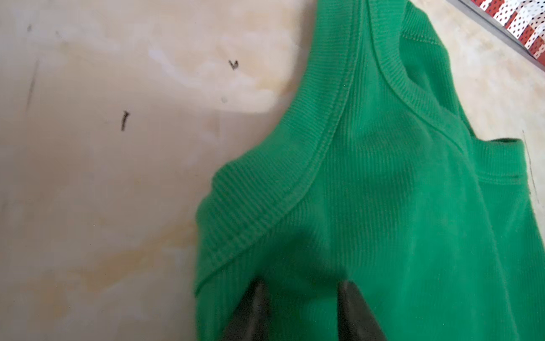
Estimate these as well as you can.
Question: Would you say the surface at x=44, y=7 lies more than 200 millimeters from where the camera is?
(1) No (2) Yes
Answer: 1

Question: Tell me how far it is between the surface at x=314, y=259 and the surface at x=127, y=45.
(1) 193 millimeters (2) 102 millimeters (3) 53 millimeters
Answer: 2

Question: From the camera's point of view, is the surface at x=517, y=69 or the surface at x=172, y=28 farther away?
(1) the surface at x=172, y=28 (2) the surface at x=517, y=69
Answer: 2

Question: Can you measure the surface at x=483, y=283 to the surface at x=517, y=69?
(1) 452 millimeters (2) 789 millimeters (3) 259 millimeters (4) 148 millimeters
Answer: 3

